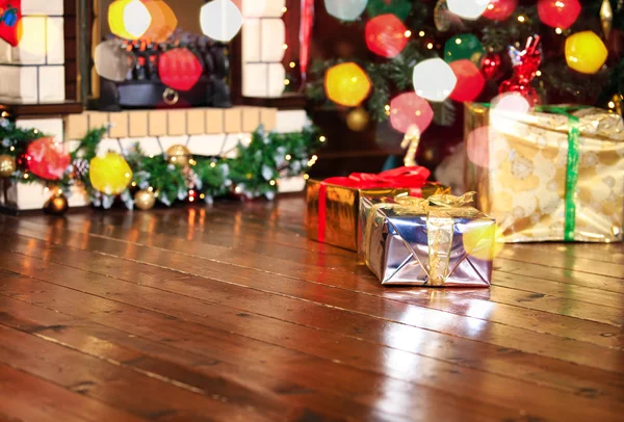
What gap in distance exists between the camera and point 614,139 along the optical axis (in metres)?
3.61

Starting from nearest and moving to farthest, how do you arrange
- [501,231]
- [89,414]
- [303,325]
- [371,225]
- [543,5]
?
[89,414] < [303,325] < [371,225] < [501,231] < [543,5]

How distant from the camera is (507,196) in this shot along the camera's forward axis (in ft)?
11.8

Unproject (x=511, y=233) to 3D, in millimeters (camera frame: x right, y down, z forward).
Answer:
(742, 83, 3639)

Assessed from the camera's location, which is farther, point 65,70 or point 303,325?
point 65,70

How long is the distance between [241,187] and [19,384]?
2739mm

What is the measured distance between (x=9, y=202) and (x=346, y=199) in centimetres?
168

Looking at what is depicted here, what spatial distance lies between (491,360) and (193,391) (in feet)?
2.25

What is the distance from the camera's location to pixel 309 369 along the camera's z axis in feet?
6.89

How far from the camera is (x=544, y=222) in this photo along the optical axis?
365cm

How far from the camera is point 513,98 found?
3754 mm

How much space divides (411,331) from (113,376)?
2.53ft

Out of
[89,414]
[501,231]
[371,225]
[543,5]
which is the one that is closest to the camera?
[89,414]

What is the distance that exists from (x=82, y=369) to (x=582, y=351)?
44.6 inches

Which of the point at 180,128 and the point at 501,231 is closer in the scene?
the point at 501,231

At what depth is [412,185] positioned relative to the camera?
3.52m

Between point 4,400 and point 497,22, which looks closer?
point 4,400

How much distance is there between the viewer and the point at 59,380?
2.00 m

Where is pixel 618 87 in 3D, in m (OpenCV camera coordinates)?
(1.37, -0.55, 4.36)

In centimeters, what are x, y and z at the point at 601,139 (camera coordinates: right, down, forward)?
(107, -26, 361)

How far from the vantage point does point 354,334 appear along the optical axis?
7.82ft

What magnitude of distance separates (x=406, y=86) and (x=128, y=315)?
2492 millimetres

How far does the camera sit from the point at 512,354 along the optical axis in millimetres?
2234
